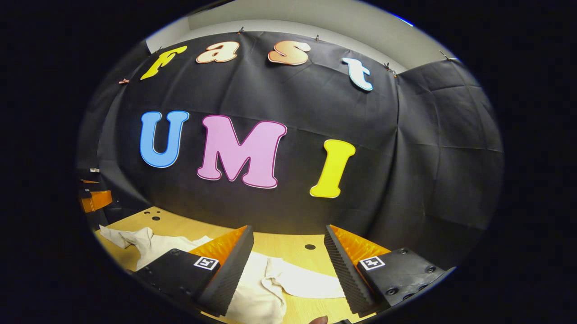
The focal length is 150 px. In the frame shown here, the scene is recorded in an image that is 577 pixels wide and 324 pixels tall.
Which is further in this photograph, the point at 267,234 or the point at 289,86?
the point at 267,234

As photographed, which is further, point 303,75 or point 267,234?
point 267,234

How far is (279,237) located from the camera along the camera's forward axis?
0.692 meters

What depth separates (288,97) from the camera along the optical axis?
0.568 metres

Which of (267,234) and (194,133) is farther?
(267,234)

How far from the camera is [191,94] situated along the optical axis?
488mm

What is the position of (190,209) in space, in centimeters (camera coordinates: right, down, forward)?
(-52.6, 26.9, 60.8)

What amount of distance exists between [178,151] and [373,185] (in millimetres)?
1027

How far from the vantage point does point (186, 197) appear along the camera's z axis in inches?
23.17

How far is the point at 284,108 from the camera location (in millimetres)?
574

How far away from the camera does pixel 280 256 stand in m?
0.513

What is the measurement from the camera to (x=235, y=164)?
0.583m

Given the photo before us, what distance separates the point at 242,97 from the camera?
21.14 inches

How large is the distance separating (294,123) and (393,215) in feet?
2.370

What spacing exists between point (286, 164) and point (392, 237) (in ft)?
2.295

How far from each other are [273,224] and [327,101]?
0.740 meters

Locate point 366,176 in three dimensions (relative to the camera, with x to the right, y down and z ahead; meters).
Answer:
(0.416, 0.068, 0.702)

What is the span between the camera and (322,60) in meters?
0.550

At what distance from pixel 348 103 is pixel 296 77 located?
0.955ft

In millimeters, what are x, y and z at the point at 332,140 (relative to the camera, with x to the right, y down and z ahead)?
(193, -127, 624)

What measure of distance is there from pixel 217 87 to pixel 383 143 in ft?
3.001
